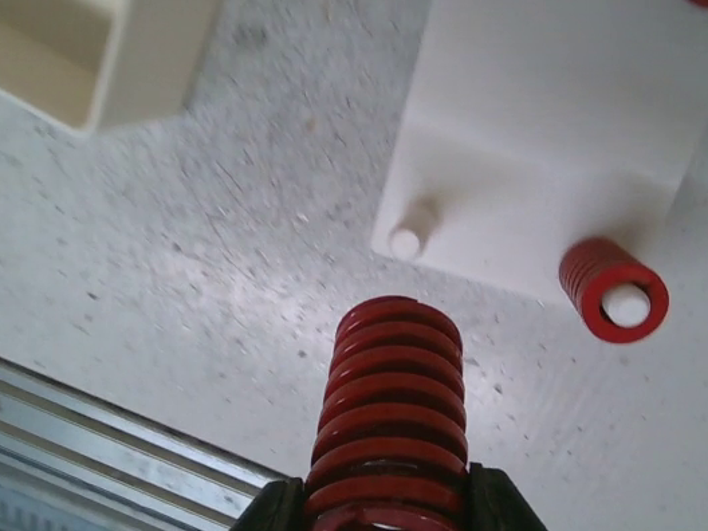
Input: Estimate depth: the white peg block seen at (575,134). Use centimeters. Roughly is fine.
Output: Maybe 22 cm.
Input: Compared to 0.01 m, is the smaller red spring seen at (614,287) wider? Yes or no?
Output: yes
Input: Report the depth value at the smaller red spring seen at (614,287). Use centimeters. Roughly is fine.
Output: It's roughly 18 cm from the lens.
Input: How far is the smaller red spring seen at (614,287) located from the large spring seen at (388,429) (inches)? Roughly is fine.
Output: Just about 5 in.
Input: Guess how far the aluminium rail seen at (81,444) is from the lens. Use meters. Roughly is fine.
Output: Somewhere near 0.33 m.
